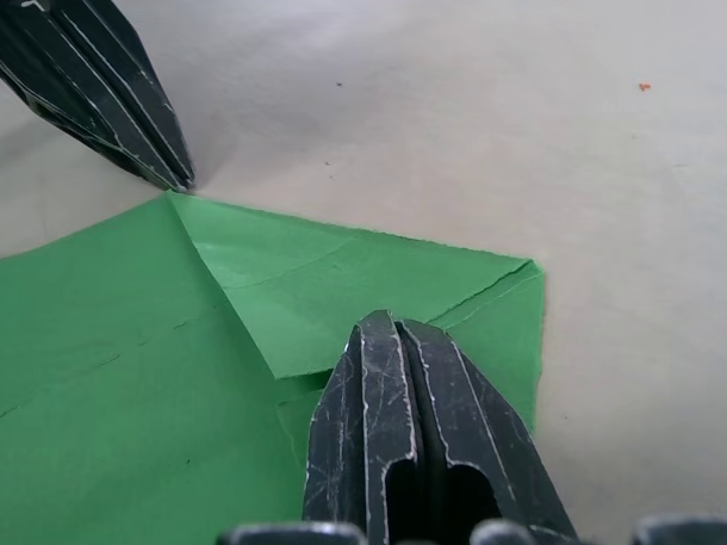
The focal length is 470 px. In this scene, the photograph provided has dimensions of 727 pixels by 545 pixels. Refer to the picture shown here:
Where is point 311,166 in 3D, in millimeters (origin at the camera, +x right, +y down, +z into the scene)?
(-16, -33, 147)

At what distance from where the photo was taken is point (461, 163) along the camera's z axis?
0.470 feet

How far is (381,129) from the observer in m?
0.15

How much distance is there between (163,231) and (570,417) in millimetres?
120

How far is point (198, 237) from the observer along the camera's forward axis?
13.5 cm

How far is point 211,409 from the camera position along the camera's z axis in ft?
0.34

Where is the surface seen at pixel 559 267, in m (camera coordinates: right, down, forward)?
(0.051, -0.001, 0.120)

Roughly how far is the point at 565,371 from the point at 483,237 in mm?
41

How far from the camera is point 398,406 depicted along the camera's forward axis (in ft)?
0.21

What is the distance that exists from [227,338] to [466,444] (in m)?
0.07

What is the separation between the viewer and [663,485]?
0.09 meters

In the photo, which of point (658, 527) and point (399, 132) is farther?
point (399, 132)

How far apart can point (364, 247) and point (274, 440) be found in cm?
5.4

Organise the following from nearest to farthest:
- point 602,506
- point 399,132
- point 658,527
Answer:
point 658,527
point 602,506
point 399,132

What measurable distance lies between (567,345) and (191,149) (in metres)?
0.13

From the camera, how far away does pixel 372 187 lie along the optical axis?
140mm

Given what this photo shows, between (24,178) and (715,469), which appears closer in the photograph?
(715,469)

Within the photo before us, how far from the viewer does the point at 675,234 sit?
0.12 metres

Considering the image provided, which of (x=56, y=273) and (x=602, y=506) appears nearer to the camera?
(x=602, y=506)

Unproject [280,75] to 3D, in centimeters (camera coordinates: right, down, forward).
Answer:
(-3.1, -7.4, 17.4)

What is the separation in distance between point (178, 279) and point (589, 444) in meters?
0.11

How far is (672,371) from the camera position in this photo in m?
0.10

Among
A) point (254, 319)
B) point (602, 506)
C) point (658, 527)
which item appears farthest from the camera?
point (254, 319)
